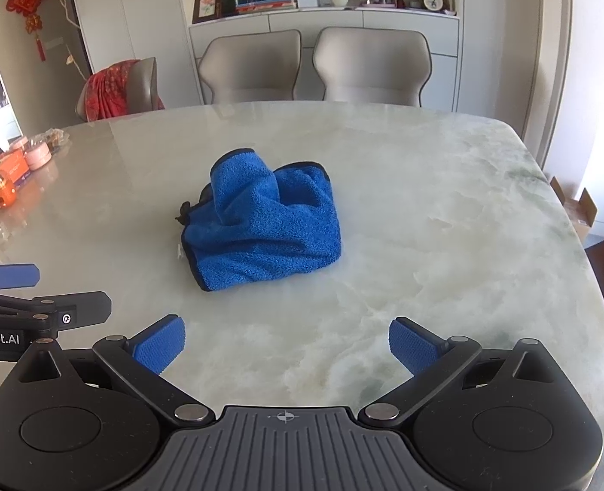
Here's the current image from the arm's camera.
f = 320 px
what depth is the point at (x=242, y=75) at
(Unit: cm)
Roughly 122.0 cm.
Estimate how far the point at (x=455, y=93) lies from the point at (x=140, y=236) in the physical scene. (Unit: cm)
They're about 141.4 cm apart.
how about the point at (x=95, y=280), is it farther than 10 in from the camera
yes
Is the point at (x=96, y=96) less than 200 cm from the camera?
yes
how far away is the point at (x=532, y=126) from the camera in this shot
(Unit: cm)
The camera is 113.4 cm from the point at (x=532, y=126).
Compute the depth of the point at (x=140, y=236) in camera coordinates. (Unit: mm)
413 mm, roughly.
